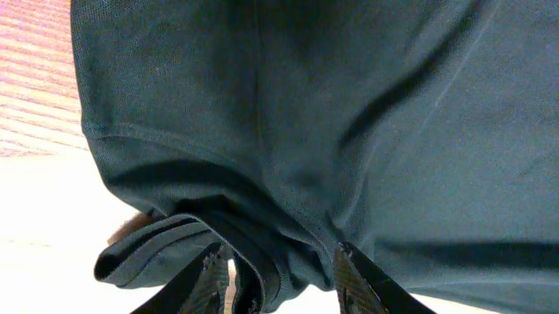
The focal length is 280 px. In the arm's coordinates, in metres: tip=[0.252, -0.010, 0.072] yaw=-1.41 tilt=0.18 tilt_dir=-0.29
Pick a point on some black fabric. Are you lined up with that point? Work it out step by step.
Black fabric: pixel (354, 116)
Where the gripper would land: (269, 173)
Offset right in the picture ≈ 0.049 m
Offset up in the picture ≈ 0.035 m
Picture right, in the arm's axes = (cos(yaw), sin(yaw)) = (cos(-1.41), sin(-1.41)) = (0.160, -0.987)
Picture up, in the arm's axes = (-sin(yaw), cos(yaw)) = (0.987, 0.160)
Move = offset right * picture right + offset up * picture up = 0.049 * (0.160, -0.987) + 0.035 * (0.987, 0.160) = (0.042, -0.043) m
New position = tip + move = (0.252, -0.010) + (0.042, -0.043) = (0.294, -0.053) m
Distance to move = sqrt(0.042^2 + (-0.043)^2) = 0.060 m
Lined up (within 0.02 m)? 0.060 >= 0.02, so no
